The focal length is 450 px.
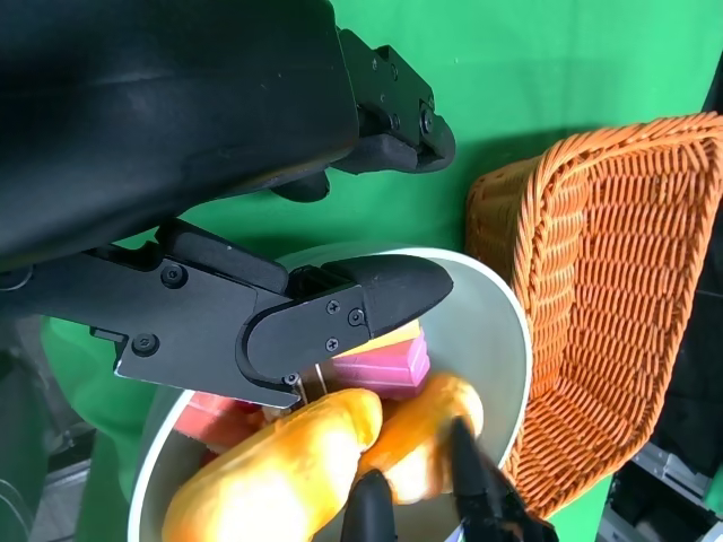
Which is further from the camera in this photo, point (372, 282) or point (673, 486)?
point (673, 486)

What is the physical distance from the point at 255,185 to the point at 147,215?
2.2 cm

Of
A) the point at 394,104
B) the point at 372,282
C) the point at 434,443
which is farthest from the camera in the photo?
the point at 434,443

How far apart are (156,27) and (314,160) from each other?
3.6cm

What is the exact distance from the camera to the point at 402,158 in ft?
0.527

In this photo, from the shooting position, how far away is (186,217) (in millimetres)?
215

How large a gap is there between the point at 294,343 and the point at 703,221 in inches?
12.92

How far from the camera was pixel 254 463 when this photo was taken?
0.591ft

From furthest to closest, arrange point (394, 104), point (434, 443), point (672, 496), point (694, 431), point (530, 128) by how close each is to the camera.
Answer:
1. point (672, 496)
2. point (694, 431)
3. point (530, 128)
4. point (434, 443)
5. point (394, 104)

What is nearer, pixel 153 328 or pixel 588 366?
pixel 153 328

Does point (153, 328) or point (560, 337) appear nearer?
point (153, 328)

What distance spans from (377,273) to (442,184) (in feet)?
0.606

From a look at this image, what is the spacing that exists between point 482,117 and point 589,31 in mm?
108

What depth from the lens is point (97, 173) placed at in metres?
0.060

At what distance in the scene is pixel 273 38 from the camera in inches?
3.05

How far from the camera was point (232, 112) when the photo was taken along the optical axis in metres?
0.072

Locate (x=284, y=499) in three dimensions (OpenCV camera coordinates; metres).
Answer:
(-0.033, 0.089, 0.172)

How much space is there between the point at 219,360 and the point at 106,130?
0.055 metres

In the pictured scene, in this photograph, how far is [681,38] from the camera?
1.175 ft

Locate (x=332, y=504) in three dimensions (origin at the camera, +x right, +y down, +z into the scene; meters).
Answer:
(-0.015, 0.099, 0.187)

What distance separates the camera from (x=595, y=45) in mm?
313

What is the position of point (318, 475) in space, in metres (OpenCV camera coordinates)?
(-0.022, 0.087, 0.188)

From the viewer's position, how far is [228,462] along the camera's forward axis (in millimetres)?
182
